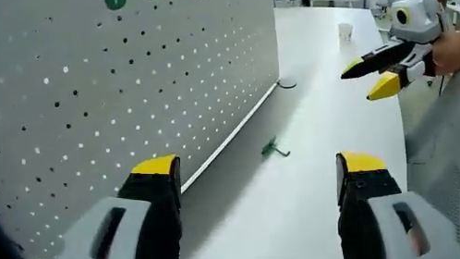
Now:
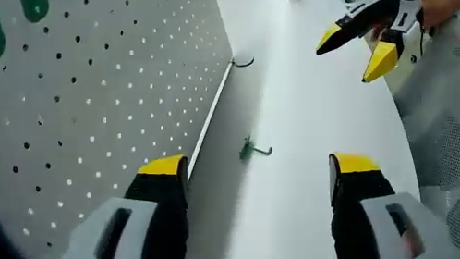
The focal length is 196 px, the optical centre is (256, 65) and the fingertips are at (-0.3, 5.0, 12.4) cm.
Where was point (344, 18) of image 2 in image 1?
[368, 54]
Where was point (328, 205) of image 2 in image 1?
[335, 205]
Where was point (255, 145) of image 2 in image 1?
[277, 146]
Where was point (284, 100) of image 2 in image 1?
[312, 120]
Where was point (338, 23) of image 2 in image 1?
[363, 57]
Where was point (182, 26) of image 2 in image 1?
[238, 43]
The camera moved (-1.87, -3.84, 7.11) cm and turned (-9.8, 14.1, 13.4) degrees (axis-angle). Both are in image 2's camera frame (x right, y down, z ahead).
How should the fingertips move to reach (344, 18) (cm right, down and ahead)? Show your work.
Match in image 1: (368, 54)
Lens distortion: too large to triangulate
Depth ≈ 24.2 cm
Right of the camera ≈ 11.9 cm
Down from the camera ≈ -6.4 cm
From the fingertips = (right, down, depth) − fingertips = (11.9, -6.4, 24.2) − (-0.3, 5.0, 12.4) = (12.2, -11.4, 11.8) cm
Would the fingertips close on that exact spot? no
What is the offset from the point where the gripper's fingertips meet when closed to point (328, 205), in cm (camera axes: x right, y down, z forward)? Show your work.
Match in image 1: (335, 205)
Lens distortion: too large to triangulate
Depth ≈ 19.4 cm
Right of the camera ≈ 9.3 cm
Down from the camera ≈ 18.2 cm
From the fingertips = (right, down, depth) − fingertips = (9.3, 18.2, 19.4) − (-0.3, 5.0, 12.4) = (9.6, 13.2, 7.0) cm
Would the fingertips close on that exact spot? no
